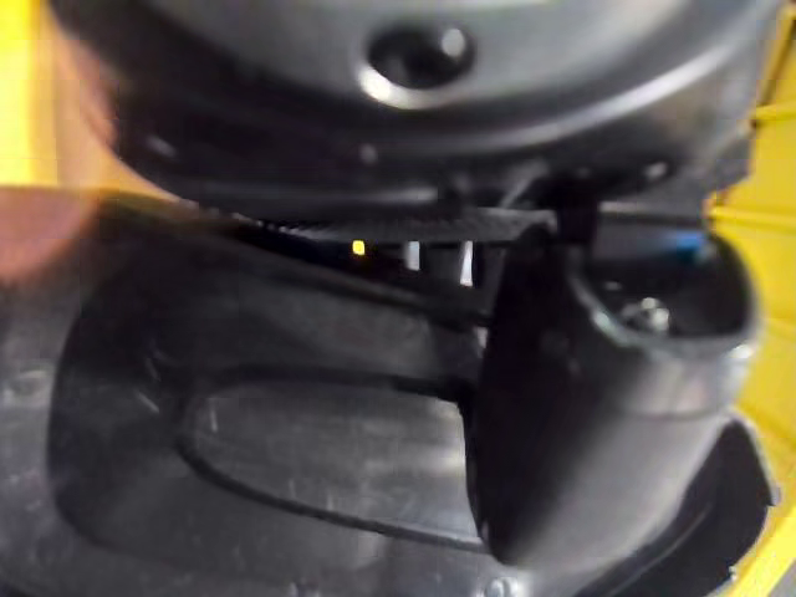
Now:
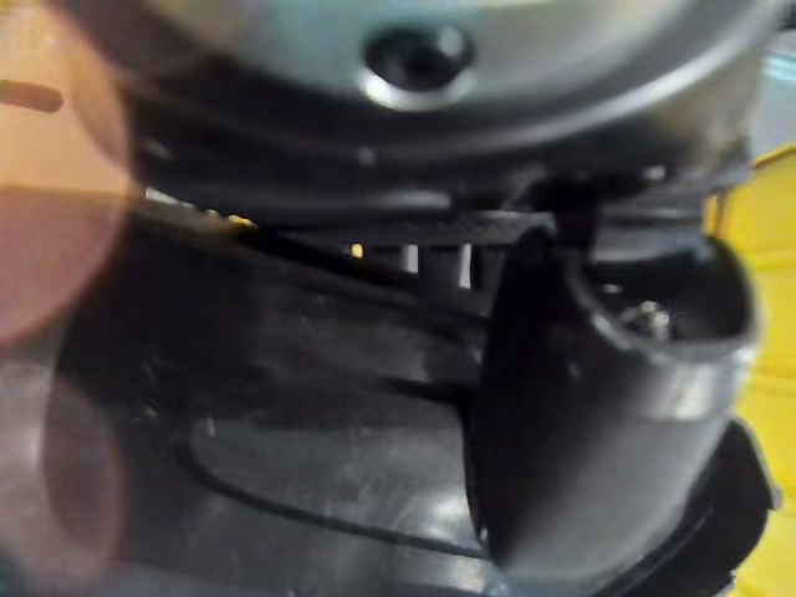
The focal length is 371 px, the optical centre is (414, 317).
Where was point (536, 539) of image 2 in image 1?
on the gripper
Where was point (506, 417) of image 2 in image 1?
on the gripper
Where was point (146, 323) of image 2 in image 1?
on the gripper
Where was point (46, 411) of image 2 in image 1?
moved
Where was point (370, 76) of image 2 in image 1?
moved
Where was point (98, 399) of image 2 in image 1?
moved
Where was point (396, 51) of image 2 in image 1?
on the gripper
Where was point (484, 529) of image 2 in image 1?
on the gripper
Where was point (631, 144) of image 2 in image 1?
on the gripper
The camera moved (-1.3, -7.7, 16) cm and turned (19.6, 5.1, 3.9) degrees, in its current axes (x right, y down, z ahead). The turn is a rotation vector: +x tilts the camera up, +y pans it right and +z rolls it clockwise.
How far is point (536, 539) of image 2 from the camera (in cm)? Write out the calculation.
Same point in image 1: it moves with the camera, so can't triangulate
Depth by eye ≈ 6.4 cm
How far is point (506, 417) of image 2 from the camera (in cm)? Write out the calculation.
Same point in image 1: it moves with the camera, so can't triangulate
Depth by eye ≈ 6.1 cm
